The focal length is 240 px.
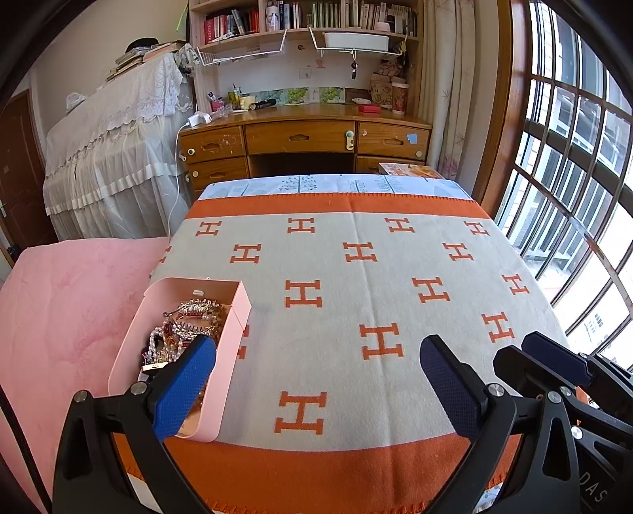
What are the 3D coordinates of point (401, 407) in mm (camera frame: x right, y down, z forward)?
(86, 137, 202)

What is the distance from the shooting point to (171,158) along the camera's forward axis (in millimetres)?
1002

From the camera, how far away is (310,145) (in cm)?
97.4

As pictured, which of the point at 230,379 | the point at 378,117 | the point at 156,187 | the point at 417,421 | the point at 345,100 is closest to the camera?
the point at 417,421

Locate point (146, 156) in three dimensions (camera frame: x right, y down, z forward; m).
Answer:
(-0.825, -0.546, 0.884)

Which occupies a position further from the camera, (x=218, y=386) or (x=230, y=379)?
(x=230, y=379)

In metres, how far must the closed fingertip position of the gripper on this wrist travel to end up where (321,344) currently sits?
0.137

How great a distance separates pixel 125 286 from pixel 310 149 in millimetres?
894

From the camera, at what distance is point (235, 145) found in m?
0.971

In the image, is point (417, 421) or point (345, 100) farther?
point (345, 100)

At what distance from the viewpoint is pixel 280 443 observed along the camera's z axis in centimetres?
18.2

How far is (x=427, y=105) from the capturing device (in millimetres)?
850

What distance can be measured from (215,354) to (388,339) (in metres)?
0.204

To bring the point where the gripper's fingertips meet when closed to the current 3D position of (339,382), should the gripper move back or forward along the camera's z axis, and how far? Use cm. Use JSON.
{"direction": "forward", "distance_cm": 9.6}

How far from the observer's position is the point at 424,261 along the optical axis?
345mm

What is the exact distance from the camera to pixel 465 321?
0.267 metres

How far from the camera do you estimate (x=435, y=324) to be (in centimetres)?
26.7

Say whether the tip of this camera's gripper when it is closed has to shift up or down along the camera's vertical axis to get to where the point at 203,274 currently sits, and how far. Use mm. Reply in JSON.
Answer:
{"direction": "up", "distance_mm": 25}

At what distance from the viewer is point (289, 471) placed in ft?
0.532

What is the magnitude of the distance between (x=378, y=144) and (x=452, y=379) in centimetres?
107.4

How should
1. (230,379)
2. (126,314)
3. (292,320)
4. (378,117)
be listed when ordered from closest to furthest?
1. (230,379)
2. (292,320)
3. (126,314)
4. (378,117)

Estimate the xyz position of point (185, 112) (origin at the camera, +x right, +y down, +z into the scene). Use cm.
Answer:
(-70.8, -85.6, 98.8)

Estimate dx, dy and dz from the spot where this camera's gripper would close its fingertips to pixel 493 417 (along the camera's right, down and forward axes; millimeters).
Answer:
(55, 11, -82)

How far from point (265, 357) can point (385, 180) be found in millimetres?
481

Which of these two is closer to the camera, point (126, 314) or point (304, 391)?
point (304, 391)

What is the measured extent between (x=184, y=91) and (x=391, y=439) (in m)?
1.552

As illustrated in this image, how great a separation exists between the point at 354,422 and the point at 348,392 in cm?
3.2
